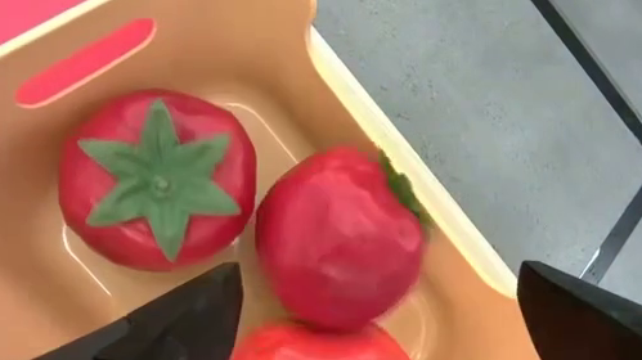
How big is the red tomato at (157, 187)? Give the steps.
Physical span: about 5.8 cm
Opposite edges: (157, 90), (157, 269)
Span in the image = 269 - 90 = 179 px
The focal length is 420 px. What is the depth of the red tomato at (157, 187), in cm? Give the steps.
Distance from the camera = focal length * physical span / span in the image = 420 * 5.8 / 179 = 13.6 cm
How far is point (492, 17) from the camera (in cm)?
136.8
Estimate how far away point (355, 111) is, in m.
0.17
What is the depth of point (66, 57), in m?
0.12
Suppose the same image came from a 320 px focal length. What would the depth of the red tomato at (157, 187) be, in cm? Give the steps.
Distance from the camera = focal length * physical span / span in the image = 320 * 5.8 / 179 = 10.4 cm
